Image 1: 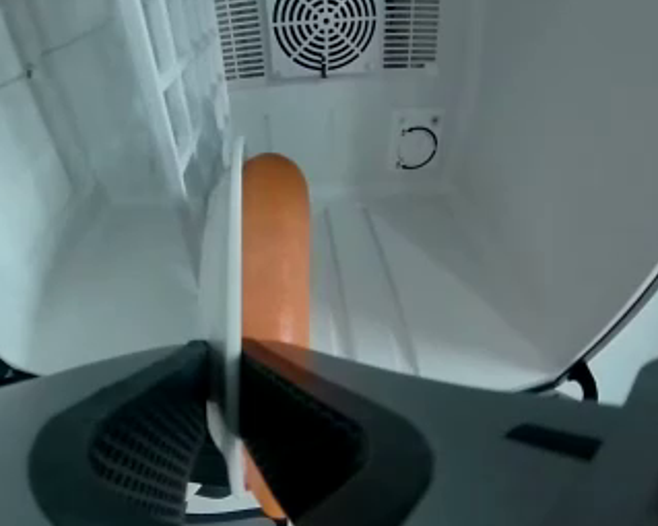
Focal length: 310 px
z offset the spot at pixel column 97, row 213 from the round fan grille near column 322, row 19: 3 inches
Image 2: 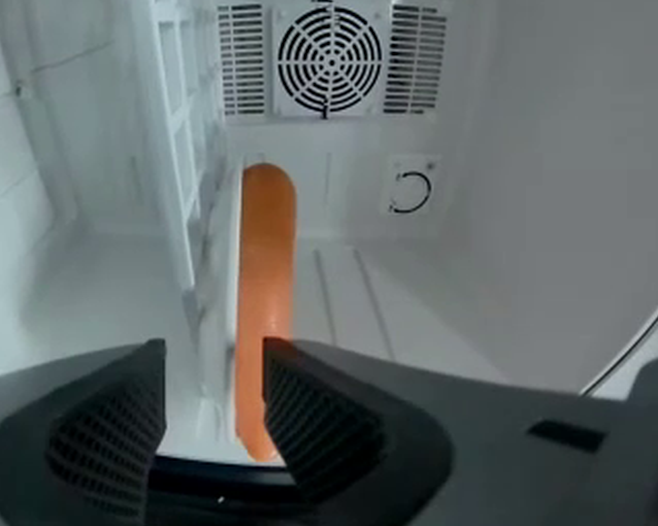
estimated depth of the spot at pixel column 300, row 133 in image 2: 10 inches
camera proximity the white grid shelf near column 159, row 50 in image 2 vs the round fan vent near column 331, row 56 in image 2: the white grid shelf
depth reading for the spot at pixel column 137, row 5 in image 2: 2 inches
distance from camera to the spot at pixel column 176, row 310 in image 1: 9 inches
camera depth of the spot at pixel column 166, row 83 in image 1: 4 inches
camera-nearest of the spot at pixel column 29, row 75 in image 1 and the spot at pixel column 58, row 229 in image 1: the spot at pixel column 29, row 75 in image 1
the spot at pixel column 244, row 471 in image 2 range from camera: 7 inches
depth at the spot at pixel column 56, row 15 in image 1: 5 inches
